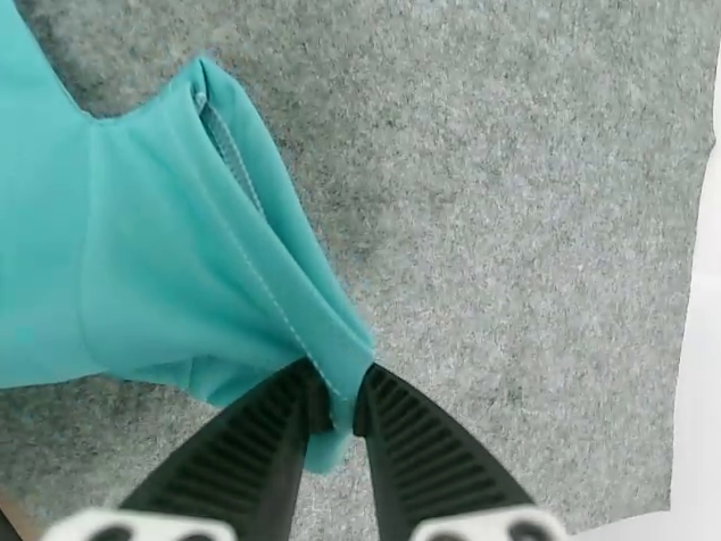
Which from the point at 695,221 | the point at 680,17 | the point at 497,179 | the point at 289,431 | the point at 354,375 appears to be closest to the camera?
the point at 289,431

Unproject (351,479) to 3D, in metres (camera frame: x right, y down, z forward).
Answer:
(-0.004, 0.100, 0.247)

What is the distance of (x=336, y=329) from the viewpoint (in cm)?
13.2

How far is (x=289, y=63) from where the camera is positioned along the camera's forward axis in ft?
0.69

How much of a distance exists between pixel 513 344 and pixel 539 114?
135 mm

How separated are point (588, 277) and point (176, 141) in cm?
28.3

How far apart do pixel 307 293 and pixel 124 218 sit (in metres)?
0.05

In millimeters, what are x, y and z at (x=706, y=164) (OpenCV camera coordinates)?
(276, -85, 402)

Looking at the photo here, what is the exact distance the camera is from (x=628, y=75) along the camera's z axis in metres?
0.34

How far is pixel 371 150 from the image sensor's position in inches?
9.22

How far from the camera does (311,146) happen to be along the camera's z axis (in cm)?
21.8

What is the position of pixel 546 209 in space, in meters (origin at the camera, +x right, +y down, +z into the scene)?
(0.111, -0.036, 0.304)

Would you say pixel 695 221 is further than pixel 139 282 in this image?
Yes

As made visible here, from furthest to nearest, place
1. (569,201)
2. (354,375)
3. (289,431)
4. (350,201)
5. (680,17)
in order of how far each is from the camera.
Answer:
1. (680,17)
2. (569,201)
3. (350,201)
4. (354,375)
5. (289,431)

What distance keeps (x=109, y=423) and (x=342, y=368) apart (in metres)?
0.11

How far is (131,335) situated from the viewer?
142mm

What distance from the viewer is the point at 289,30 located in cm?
20.7

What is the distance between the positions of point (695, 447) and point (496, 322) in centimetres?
25.1

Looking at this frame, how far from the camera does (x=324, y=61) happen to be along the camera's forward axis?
217 millimetres

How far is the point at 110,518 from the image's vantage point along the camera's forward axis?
71 millimetres

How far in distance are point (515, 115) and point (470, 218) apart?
6.5 cm

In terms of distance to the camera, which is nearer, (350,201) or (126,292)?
(126,292)

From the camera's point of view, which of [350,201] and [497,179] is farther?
[497,179]
